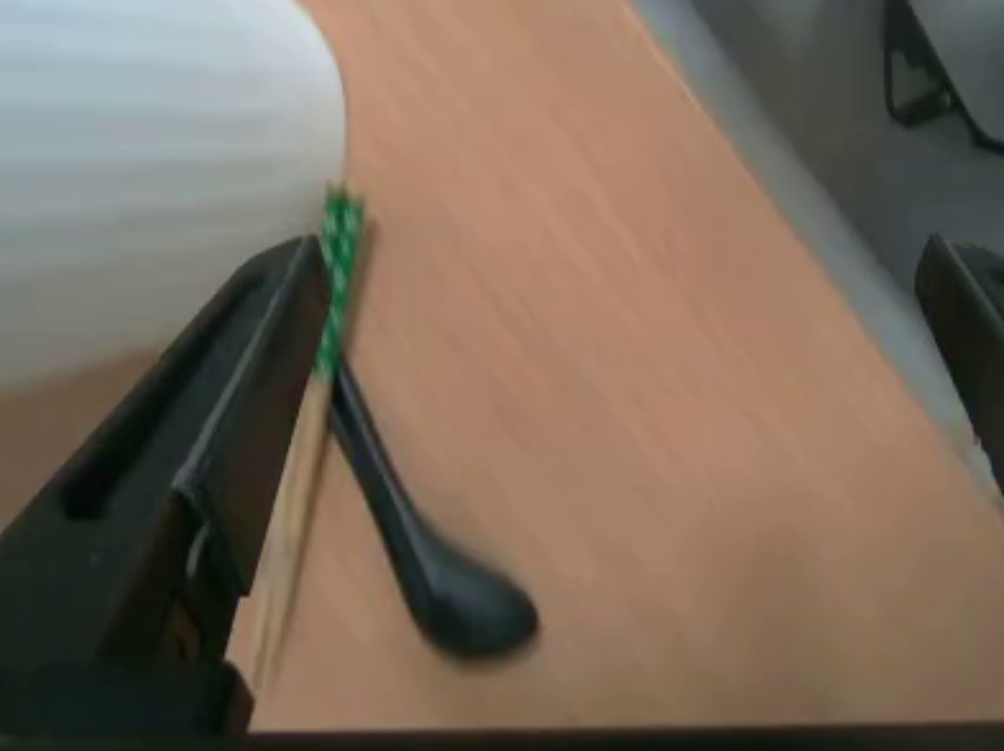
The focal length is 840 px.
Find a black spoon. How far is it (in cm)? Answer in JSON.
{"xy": [420, 568], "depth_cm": 26.7}
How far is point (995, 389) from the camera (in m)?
0.105
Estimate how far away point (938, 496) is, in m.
0.205
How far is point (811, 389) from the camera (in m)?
0.213
